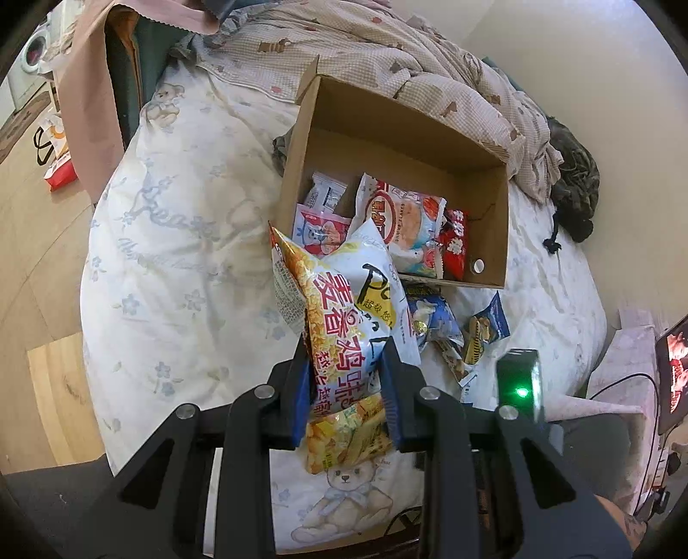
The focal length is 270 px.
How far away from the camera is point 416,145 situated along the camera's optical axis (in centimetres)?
31.8

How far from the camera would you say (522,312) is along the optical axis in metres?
0.385

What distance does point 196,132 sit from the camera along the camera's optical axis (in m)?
0.311

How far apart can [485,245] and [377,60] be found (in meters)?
0.443

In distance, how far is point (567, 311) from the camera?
47.3 cm

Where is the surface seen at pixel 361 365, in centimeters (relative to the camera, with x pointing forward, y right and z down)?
(10.2, 0.6, 3.6)

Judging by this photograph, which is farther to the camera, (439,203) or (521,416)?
(439,203)

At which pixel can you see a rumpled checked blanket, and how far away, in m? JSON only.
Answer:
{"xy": [387, 56], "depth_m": 0.426}

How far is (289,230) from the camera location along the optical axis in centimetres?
20.2

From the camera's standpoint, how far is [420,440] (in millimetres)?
62

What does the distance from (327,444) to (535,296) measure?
482 millimetres

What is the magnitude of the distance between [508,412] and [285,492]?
0.227m

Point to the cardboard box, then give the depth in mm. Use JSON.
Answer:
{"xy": [301, 142], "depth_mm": 207}

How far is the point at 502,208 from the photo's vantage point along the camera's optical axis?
311 mm

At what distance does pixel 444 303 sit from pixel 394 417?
23.6cm

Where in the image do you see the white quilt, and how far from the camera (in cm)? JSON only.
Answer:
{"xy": [181, 241], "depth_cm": 24.6}

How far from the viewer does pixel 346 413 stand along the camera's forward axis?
0.205 m

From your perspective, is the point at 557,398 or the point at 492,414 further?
the point at 557,398

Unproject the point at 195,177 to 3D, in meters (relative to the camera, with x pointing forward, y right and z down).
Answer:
(0.282, -0.193, -0.126)

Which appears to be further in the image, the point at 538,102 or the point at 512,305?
the point at 538,102
